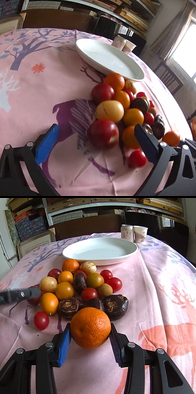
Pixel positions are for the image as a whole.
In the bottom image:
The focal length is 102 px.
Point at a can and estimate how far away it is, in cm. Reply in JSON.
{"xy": [127, 232], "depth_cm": 37.3}
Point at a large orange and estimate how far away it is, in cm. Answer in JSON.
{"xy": [90, 327], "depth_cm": 9.6}
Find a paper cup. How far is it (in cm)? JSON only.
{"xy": [140, 233], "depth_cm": 35.8}
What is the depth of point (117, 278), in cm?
19.3
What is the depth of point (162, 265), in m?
0.239
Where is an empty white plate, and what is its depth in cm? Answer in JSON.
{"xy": [100, 250], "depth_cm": 35.0}
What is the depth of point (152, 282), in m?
0.197
